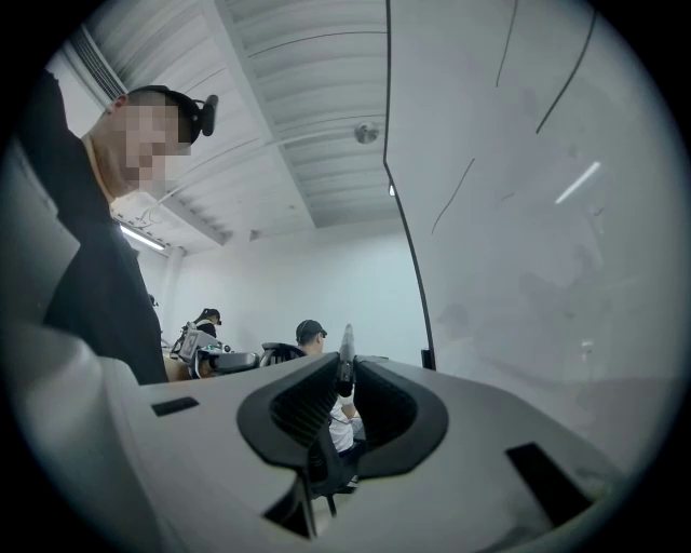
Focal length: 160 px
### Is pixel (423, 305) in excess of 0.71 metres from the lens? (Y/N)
N

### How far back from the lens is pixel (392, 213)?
250.0 centimetres or so.

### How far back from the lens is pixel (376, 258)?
Pixel (376, 258) sits about 228.0 centimetres away.

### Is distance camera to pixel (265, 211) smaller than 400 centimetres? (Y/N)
Y

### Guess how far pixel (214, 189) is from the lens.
About 166.1 centimetres.

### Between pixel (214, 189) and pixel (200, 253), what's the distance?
About 182.3 centimetres.

